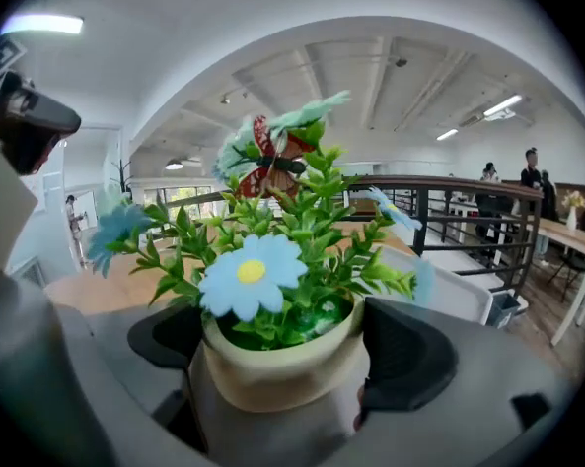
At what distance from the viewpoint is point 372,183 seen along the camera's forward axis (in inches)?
31.12

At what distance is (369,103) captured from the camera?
3.435 m

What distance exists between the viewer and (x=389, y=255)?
301mm

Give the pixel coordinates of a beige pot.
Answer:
[265, 373]

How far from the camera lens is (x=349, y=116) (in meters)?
4.590

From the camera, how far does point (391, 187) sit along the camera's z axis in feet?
2.510

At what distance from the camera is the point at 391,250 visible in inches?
12.23

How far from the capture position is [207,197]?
1.233 m

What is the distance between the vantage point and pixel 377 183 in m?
0.780
